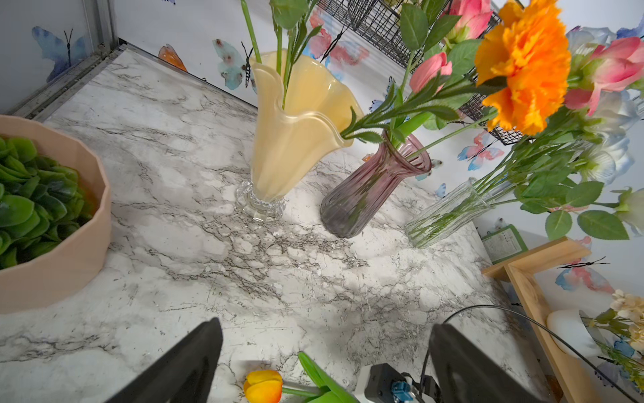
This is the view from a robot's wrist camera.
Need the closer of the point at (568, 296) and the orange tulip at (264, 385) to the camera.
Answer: orange tulip at (264, 385)
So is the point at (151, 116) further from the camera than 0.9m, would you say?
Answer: no
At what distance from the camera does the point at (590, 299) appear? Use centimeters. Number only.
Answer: 60.5
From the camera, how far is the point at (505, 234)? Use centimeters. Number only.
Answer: 80.8
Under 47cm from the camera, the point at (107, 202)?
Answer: yes
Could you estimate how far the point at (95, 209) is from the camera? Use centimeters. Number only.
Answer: 22.3
